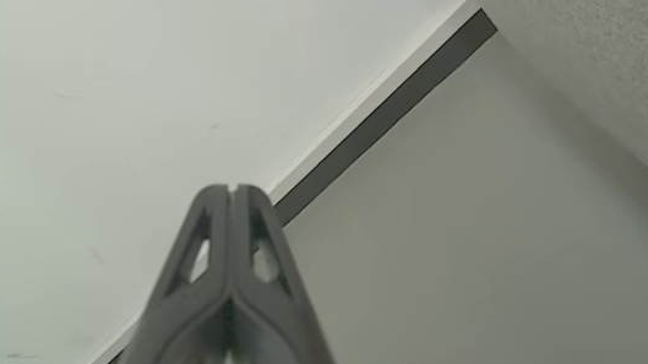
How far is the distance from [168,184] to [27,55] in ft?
0.82

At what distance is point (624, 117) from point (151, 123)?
559mm

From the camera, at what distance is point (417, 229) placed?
2.382 ft

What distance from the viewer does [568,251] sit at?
587mm

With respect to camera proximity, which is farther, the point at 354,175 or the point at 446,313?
the point at 354,175

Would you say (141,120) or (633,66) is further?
(141,120)

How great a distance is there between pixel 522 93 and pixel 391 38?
0.543 feet

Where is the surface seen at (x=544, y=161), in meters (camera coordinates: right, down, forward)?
(0.223, -0.022, 0.652)

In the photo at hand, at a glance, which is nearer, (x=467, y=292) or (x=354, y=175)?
(x=467, y=292)

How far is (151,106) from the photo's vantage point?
0.73 metres

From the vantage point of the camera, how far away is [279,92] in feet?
2.50

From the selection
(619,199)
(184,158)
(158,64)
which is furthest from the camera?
(184,158)

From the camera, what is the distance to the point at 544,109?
0.68 metres

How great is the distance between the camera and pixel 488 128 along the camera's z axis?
2.376 feet

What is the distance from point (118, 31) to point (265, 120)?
0.22 meters

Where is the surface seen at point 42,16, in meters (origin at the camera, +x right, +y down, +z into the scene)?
(-0.314, -0.185, 0.631)

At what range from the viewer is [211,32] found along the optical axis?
0.69 meters

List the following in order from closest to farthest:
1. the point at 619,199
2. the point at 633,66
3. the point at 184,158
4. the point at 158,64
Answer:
the point at 633,66 → the point at 619,199 → the point at 158,64 → the point at 184,158

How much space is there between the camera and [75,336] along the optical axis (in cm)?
94.9

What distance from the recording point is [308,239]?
0.85m

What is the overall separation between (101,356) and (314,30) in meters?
0.64

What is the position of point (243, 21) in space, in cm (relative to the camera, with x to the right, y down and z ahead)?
(-9.6, -18.9, 69.4)

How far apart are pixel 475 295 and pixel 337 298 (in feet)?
0.63
